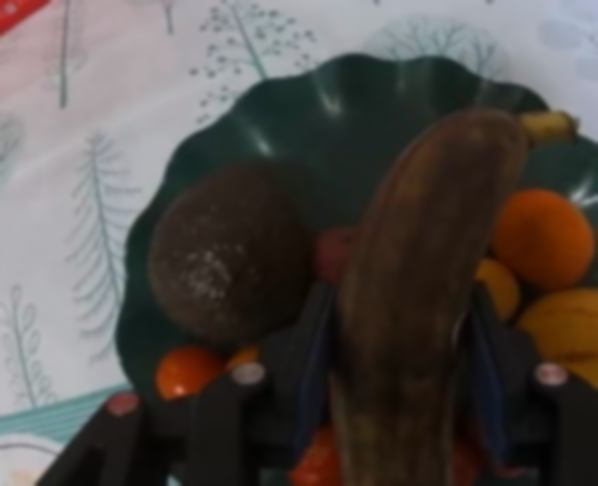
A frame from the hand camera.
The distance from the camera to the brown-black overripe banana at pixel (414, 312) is 0.096 meters.
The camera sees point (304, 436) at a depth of 0.080 meters.
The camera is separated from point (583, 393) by 0.065 meters.
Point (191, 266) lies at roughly 0.144 meters from the camera.
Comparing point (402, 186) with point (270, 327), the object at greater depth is point (270, 327).
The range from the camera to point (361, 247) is 0.104 meters.
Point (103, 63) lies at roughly 0.257 meters from the camera.
